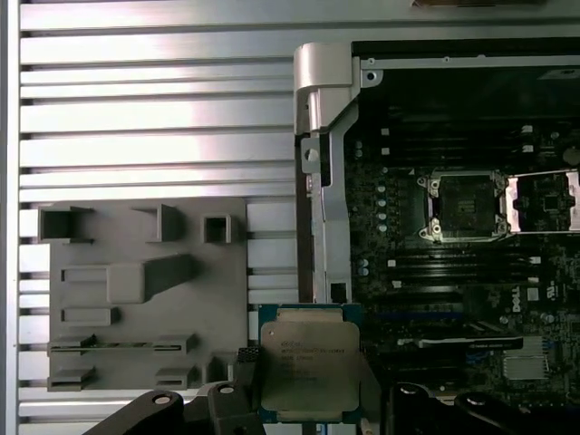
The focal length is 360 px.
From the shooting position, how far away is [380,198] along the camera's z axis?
380mm

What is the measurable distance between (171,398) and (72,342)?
0.339m

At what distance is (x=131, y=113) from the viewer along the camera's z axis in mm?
409

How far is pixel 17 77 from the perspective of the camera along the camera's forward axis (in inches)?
16.16

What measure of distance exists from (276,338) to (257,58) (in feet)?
1.150

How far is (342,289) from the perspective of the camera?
0.754ft

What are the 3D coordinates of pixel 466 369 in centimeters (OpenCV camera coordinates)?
(18.6, 15.5, 37.2)

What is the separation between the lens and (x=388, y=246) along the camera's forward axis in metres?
0.379

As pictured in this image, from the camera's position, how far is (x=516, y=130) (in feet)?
1.226

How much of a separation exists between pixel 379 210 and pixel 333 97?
172 millimetres

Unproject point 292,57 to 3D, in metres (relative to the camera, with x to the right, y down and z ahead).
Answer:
(0.005, -0.187, 0.409)

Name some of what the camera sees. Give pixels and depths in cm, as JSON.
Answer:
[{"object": "tabletop", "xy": [155, 119], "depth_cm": 40.8}, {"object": "tray", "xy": [214, 308], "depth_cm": 39.3}, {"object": "cpu", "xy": [306, 367], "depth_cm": 15.2}, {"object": "motherboard", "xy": [377, 236], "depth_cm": 37.9}]

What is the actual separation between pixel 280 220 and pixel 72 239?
0.215 metres

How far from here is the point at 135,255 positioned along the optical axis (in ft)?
1.296

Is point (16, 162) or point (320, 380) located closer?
point (320, 380)

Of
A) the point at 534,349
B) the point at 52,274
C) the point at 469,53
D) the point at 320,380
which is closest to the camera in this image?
the point at 320,380

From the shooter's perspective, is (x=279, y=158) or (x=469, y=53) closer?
(x=469, y=53)

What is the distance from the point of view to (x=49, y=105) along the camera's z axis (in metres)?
0.410
